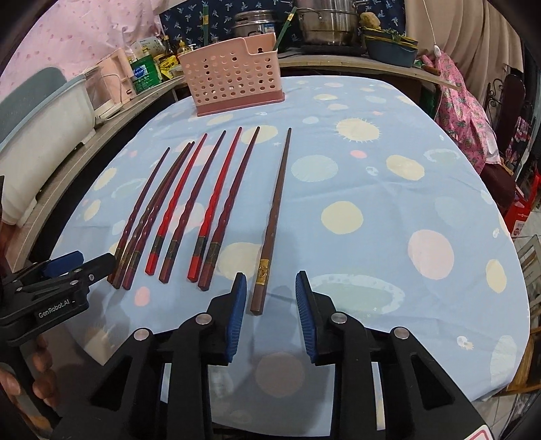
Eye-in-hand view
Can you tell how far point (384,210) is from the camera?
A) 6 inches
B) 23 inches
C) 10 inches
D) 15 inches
A)
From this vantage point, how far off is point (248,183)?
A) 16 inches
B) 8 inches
B)
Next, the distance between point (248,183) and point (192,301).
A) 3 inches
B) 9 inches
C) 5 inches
C)
